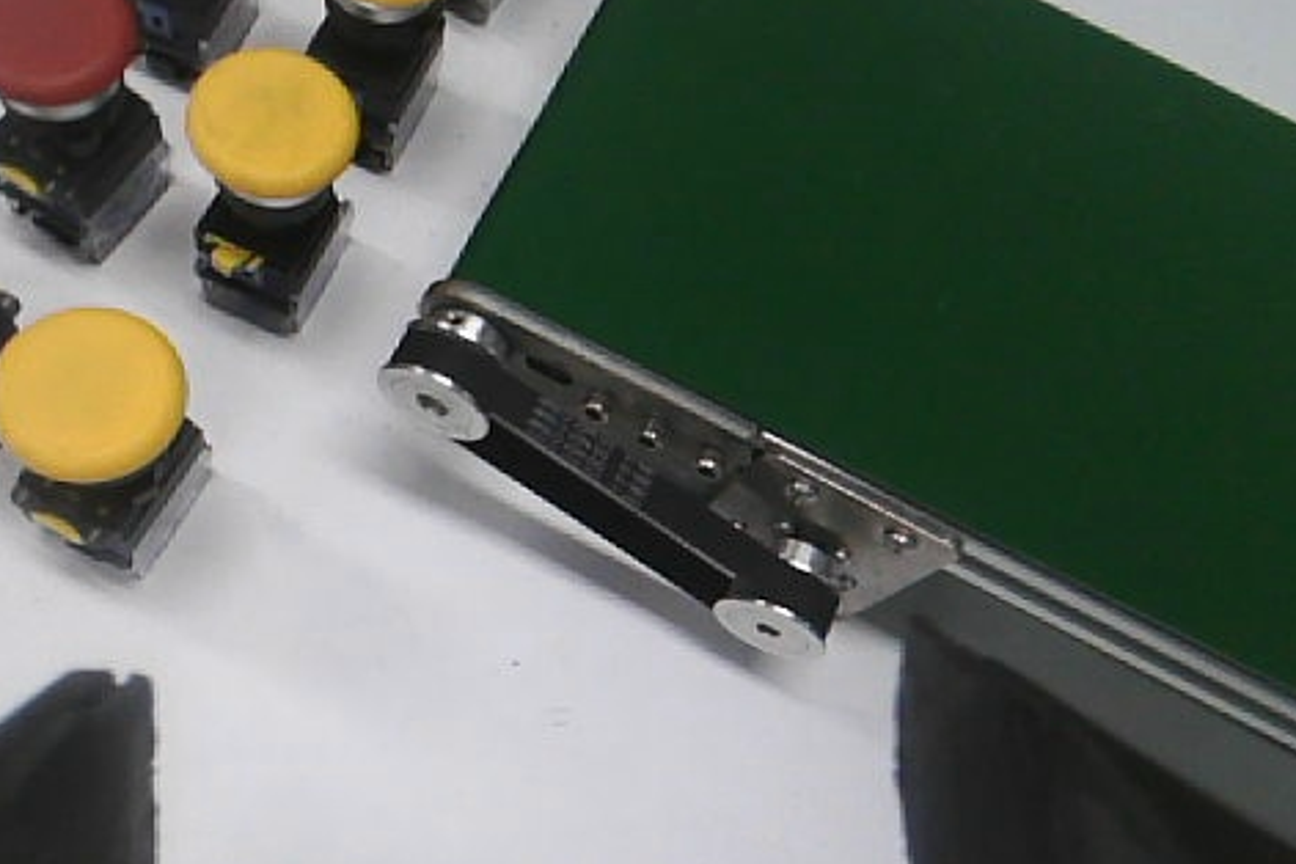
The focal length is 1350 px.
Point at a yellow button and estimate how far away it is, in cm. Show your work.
Position in the image: (89, 392)
Edge pixels: (88, 309), (88, 482)
Apparent span = 482 - 309 = 173 px
True span ≈ 3.7 cm
Depth = focal length × true span / apparent span = 1350 × 3.7 / 173 = 28.9 cm
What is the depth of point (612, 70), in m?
0.33
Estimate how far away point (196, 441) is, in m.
0.32
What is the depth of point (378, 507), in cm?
35.6
